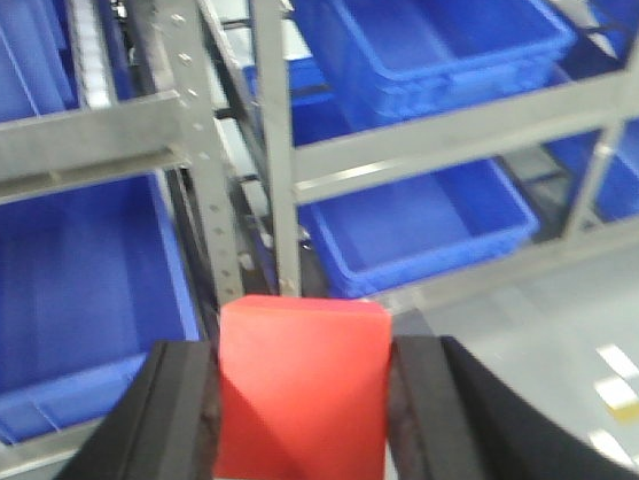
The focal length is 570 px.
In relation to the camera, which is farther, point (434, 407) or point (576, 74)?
point (576, 74)

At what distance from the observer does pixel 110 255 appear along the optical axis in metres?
1.13

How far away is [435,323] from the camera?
3.742ft

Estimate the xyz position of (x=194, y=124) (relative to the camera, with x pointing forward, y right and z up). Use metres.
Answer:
(0.668, -0.148, 0.137)

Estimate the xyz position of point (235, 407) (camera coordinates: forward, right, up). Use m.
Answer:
(0.113, -0.017, -0.033)

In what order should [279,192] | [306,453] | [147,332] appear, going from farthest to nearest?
[147,332], [279,192], [306,453]

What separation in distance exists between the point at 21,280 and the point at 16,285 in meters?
0.01

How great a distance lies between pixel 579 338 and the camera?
1105 mm

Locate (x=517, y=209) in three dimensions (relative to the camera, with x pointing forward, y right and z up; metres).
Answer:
(1.125, 0.385, 0.060)

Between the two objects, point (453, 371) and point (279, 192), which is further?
point (279, 192)

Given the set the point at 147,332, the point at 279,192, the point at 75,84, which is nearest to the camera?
the point at 75,84

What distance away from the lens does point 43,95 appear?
22.53 inches

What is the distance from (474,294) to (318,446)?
1117mm

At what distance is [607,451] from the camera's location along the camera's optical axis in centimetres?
103.0

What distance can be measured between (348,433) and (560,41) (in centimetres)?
86.1

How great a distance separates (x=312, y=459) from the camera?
0.12m

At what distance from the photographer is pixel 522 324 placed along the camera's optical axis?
3.700 ft

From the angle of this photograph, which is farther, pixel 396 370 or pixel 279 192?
pixel 279 192

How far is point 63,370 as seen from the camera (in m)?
0.99

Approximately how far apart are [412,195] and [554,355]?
0.46 metres

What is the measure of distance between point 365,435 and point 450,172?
1.25 meters

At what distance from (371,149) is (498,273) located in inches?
18.65

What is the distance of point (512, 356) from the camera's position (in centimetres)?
108.9
